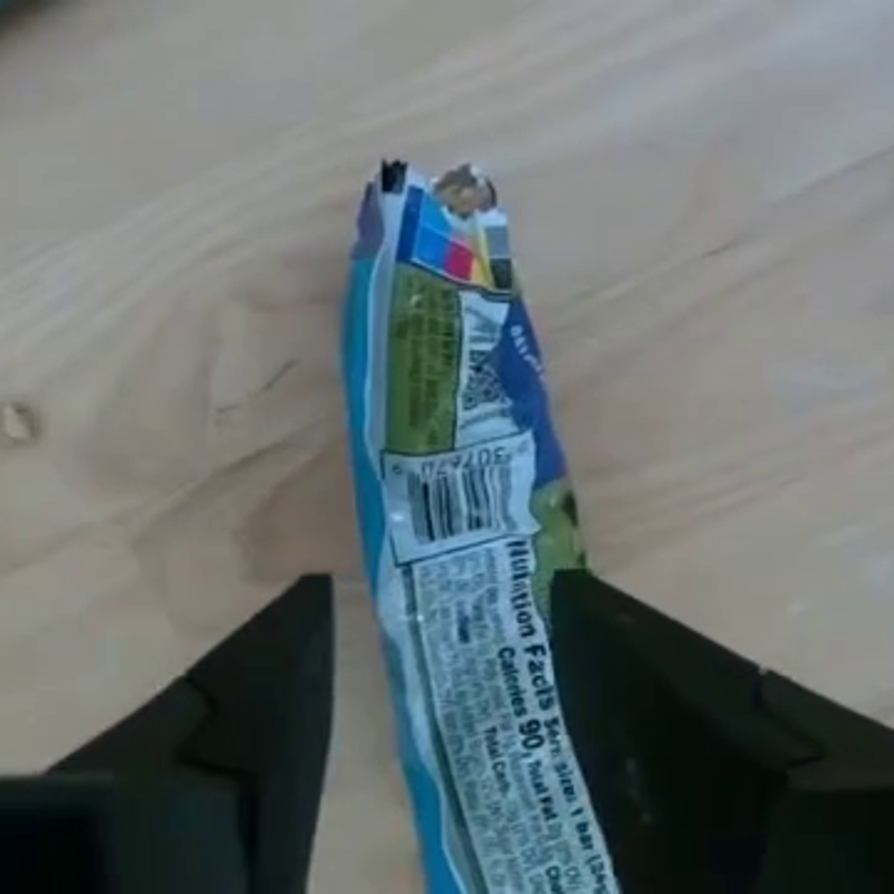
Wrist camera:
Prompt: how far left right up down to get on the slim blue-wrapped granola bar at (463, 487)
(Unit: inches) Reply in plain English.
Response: Just 0.1in to the right and 0.5in up.

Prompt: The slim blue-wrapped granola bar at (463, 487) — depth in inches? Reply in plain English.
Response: Depth: 4.3in.

